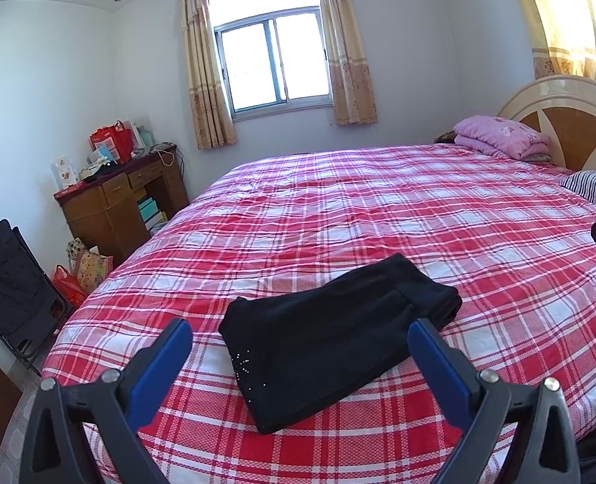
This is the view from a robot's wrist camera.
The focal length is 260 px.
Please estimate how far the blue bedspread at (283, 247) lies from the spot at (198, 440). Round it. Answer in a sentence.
I don't see the blue bedspread anywhere in the frame.
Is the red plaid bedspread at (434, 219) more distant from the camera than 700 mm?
No
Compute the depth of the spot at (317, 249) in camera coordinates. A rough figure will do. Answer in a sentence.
The spot at (317, 249) lies at roughly 513 mm from the camera.
